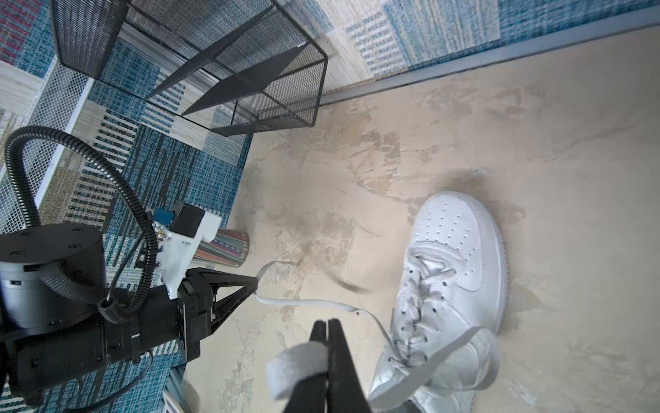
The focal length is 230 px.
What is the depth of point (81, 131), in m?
0.488
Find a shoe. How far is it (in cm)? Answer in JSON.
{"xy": [454, 280], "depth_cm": 22.0}
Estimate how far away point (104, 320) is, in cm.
20.0
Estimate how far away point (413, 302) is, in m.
0.217
